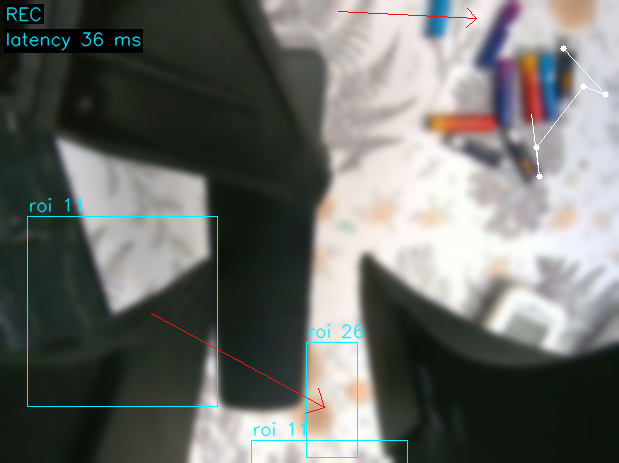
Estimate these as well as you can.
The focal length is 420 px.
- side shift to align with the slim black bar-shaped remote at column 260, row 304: 10mm left
